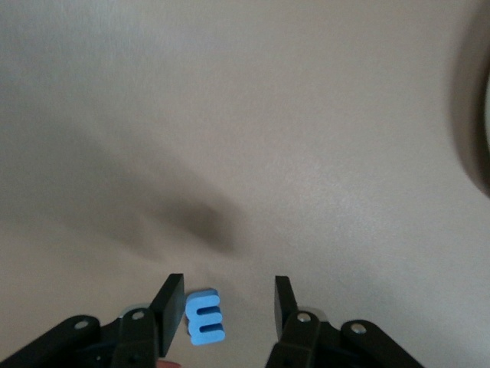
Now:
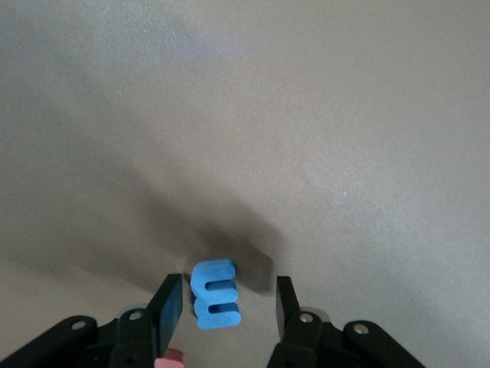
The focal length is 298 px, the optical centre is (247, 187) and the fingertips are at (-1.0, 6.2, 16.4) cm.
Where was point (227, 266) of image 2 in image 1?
[213, 295]
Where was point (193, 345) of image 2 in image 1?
[187, 358]
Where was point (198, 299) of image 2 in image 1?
[191, 322]
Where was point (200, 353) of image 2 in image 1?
[193, 364]
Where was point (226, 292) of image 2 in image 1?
[213, 316]
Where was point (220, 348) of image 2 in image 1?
[210, 359]
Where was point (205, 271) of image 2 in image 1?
[196, 301]
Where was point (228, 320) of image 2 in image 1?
[215, 336]
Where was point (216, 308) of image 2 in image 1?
[206, 328]
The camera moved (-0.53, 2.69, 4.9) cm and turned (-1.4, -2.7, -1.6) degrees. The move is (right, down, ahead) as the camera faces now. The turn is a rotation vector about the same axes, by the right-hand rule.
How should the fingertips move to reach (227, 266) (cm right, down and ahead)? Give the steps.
In image 1: (213, 295)
Lens distortion: small
Corrected for the turn = (213, 295) rotated by (1.4, 2.7, 1.6) degrees = (225, 286)
Disparity in y = 286 - 266 = 20 px
Pixels from centre = 286 - 187 = 99 px
Depth = (focal length * move down - pixels from centre * move ahead) / disparity = (298 * 2.69 - 99 * 4.9) / 20 = (801.62 - 485.1) / 20 = 316.52 / 20 = 15.8 cm
Right of the camera = (x - centre x) * depth / focal length = (227 - 247) * 15.8 / 298 = -1.1 cm
Down from the camera = (y - centre y) * depth / focal length = (266 - 187) * 15.8 / 298 = 4.2 cm
Offset = (right, down, depth) - fingertips = (-1.1, 4.2, 15.8) - (-1.0, 6.2, 16.4) = (-0.1, -2.0, -0.6) cm
If I closed now, would that point be between the fingertips? no
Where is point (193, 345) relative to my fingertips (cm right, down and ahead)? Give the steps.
In image 1: (187, 358)
Lens distortion: small
Corrected for the turn = (187, 358) rotated by (1.4, 2.7, 1.6) degrees = (198, 346)
Disparity in x = 198 - 193 = 5 px, too small to triangulate
Depth ≈ 16.9 cm
Right of the camera = (x - centre x) * depth / focal length = (193 - 247) * 16.9 / 298 = -3.1 cm
Down from the camera = (y - centre y) * depth / focal length = (345 - 187) * 16.9 / 298 = 9.0 cm
Offset = (right, down, depth) - fingertips = (-3.1, 9.0, 16.9) - (-1.0, 6.2, 16.4) = (-2.1, 2.8, 0.5) cm
If I closed now, would that point be between the fingertips? no
